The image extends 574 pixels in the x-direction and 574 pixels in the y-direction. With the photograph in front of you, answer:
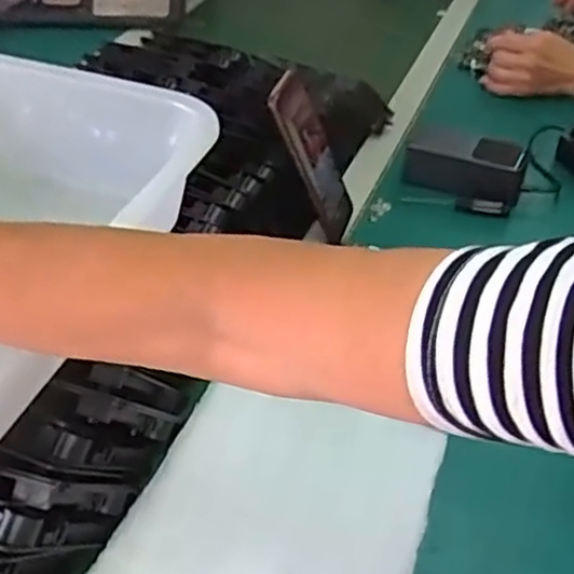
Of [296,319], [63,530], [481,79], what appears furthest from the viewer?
[481,79]

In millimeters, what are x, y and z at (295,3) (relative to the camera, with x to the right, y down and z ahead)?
(18, -532, 1457)

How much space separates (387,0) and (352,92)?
67.5 cm

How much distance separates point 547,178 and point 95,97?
1.736 ft

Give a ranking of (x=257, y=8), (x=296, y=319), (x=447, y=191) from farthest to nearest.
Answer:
(x=257, y=8) > (x=447, y=191) > (x=296, y=319)

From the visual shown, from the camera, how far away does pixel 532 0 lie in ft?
4.625

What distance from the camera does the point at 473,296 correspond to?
266 millimetres

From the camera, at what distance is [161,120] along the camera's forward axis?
2.056 feet

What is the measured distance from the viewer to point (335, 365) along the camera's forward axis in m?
0.304

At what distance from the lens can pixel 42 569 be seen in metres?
0.474

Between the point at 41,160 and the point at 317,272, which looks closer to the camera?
the point at 317,272

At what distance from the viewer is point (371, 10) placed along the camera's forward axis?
1492mm

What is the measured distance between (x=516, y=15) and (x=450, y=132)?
2.187 feet

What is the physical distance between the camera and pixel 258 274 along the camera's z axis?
319 mm

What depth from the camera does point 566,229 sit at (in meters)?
0.842

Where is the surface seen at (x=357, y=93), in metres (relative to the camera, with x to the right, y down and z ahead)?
(0.084, -0.227, 0.901)

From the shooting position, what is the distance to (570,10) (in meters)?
1.311

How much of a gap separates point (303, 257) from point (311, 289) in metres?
0.020

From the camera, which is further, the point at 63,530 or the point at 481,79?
the point at 481,79

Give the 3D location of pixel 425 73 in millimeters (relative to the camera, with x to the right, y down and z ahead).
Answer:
(248, -377, 1352)

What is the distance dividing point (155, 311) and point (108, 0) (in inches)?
39.16

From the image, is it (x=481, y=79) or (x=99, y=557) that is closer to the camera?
(x=99, y=557)

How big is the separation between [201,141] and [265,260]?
0.934 ft
